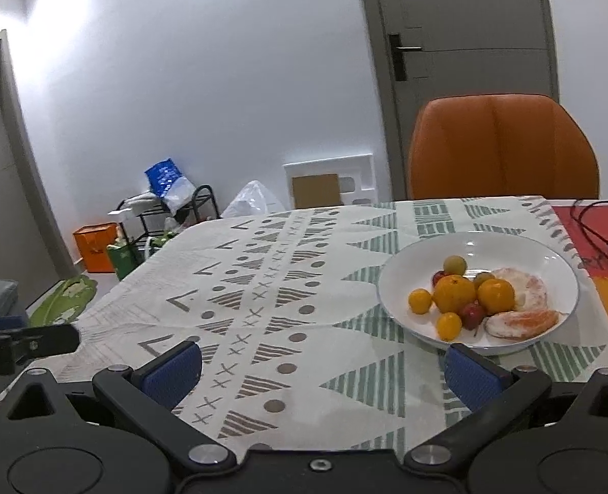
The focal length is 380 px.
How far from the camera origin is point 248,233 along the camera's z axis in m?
0.662

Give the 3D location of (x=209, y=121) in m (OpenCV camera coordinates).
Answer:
(-0.518, -0.687, 1.961)

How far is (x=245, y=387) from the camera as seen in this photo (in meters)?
0.327

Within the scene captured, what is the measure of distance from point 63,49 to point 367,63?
2030mm

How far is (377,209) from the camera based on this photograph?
0.643m

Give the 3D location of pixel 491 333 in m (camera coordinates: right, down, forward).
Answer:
(0.165, 0.077, 0.300)

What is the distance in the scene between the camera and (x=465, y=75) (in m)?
1.508

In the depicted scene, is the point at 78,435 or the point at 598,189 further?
the point at 598,189

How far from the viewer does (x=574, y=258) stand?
14.03 inches

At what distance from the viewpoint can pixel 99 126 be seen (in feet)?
7.092

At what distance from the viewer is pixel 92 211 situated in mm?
2485

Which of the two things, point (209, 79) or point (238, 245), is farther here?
point (209, 79)

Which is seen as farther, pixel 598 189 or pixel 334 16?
pixel 334 16

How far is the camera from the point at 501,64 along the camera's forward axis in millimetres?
1430

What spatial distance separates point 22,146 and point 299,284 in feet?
8.925

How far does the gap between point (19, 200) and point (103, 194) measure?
717 mm

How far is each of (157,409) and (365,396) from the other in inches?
9.88

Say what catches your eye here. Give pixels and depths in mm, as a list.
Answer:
- white bowl (559, 269): 325 mm
